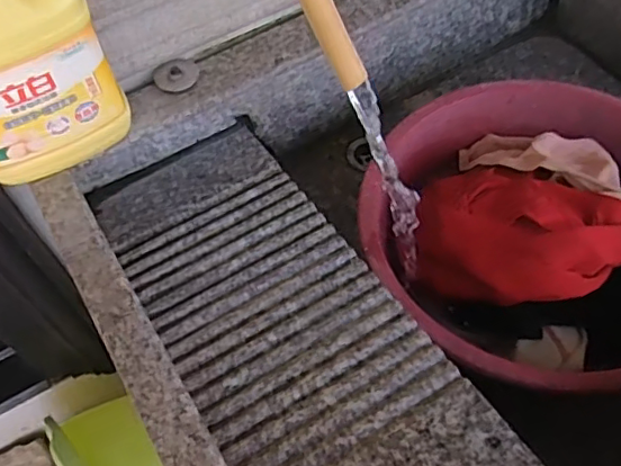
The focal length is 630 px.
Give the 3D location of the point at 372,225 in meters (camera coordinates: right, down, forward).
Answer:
(0.066, -0.008, 0.672)

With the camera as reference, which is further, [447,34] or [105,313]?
[447,34]

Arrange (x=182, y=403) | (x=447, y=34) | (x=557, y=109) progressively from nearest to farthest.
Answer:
(x=182, y=403)
(x=557, y=109)
(x=447, y=34)

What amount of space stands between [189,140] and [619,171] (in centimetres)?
48.9

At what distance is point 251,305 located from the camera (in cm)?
61.2

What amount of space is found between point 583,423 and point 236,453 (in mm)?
384

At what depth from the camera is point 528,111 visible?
76.6 cm

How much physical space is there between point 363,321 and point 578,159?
0.332 meters

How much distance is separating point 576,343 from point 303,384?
0.278 m

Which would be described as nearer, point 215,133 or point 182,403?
point 182,403

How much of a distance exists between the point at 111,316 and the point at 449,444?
0.293 metres

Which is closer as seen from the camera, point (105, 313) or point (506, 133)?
point (105, 313)

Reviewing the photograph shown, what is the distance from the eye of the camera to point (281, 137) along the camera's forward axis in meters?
0.850

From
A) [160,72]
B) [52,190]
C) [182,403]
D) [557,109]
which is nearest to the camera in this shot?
[182,403]

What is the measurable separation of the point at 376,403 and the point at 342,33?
11.75 inches

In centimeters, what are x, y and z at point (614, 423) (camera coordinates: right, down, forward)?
(31.5, 19.8, 66.5)

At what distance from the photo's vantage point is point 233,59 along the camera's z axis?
0.686 metres

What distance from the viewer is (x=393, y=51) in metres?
0.839

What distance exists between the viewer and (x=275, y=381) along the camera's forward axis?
55.7 centimetres

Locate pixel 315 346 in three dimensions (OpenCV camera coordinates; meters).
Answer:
(0.004, 0.102, 0.575)

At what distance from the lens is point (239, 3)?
26.19 inches

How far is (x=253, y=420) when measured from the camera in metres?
0.538

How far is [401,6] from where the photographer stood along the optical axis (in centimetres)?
72.1
